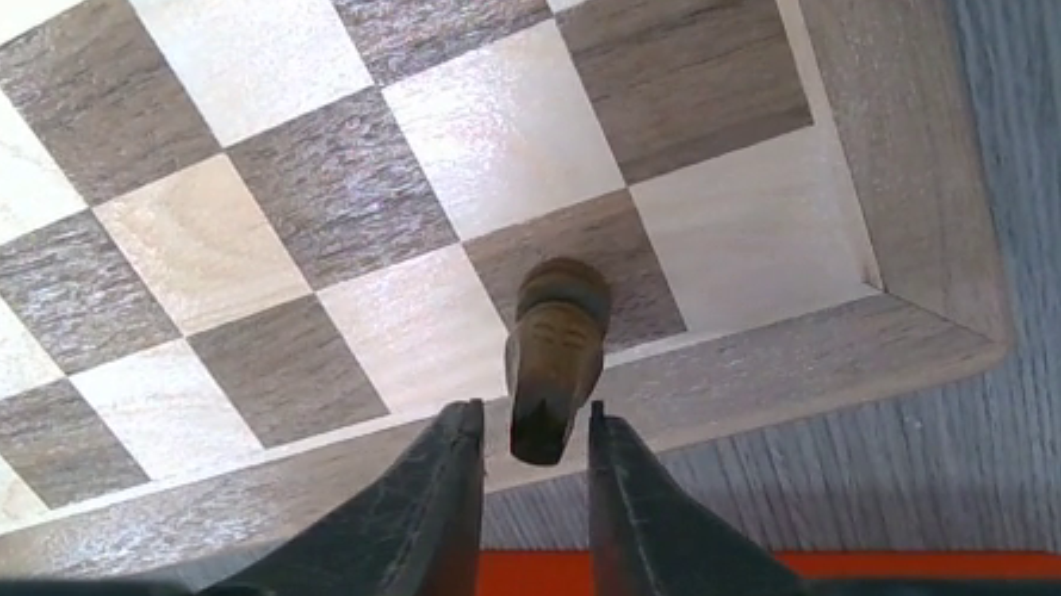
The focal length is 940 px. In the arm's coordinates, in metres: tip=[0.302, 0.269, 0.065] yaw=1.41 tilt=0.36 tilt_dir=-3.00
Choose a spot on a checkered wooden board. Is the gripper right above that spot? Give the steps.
Checkered wooden board: pixel (857, 101)
Going straight down, the gripper lands at: (549, 344)
Offset right in the image ≈ 0.046 m
Offset up in the image ≈ 0.049 m
Image right, in the arm's axes = (cos(yaw), sin(yaw)) = (cos(1.41), sin(1.41)) = (0.160, 0.987)
Image up, in the arm's axes = (-sin(yaw), cos(yaw)) = (-0.987, 0.160)
Move = offset right × image right + offset up × image up = 0.046 × (0.160, 0.987) + 0.049 × (-0.987, 0.160) = (-0.041, 0.053) m
New position = tip + move = (0.302, 0.269) + (-0.041, 0.053) = (0.261, 0.322) m
Length of the move = √((-0.041)² + 0.053²) = 0.067 m
Lined up (within 0.02 m)? 0.067 ≥ 0.02, so no
